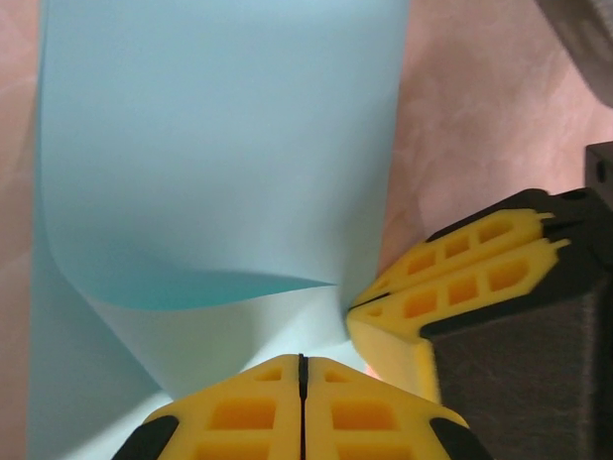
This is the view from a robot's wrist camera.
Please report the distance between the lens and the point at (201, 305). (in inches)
4.0
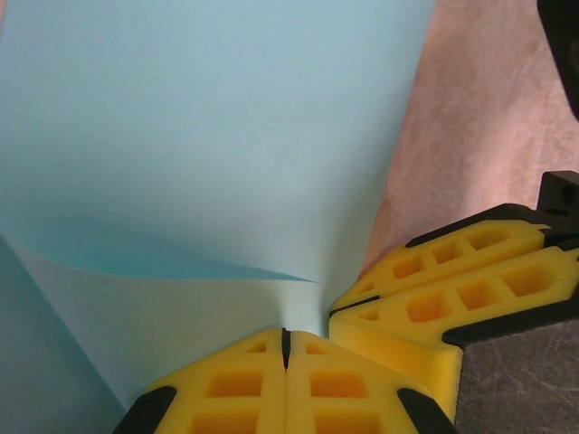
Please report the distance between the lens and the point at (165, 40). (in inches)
2.4
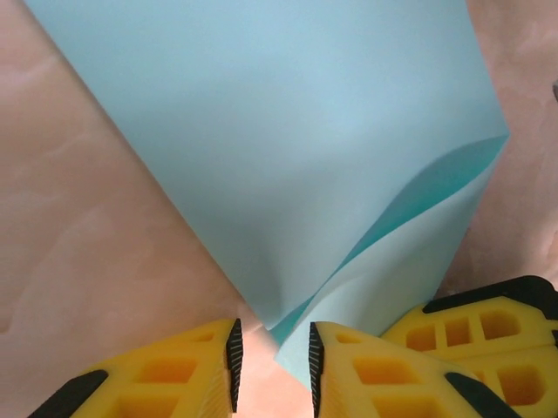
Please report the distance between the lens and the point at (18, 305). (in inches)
2.9
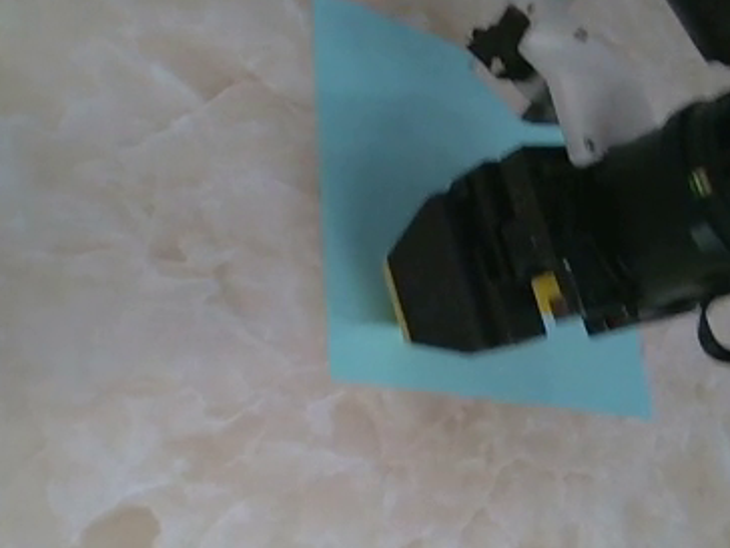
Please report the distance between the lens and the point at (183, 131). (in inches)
12.4
